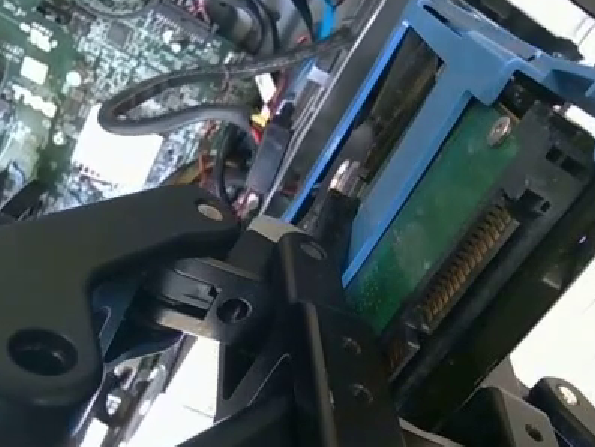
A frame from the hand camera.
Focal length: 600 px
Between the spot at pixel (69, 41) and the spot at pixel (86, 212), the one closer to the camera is the spot at pixel (86, 212).
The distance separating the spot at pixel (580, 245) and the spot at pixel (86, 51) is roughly 336 millimetres.
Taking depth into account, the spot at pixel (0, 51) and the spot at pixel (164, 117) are 227 millimetres apart.
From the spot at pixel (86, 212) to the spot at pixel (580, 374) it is 467 millimetres.
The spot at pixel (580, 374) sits 460 millimetres from the camera.
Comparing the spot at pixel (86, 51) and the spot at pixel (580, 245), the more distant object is the spot at pixel (86, 51).
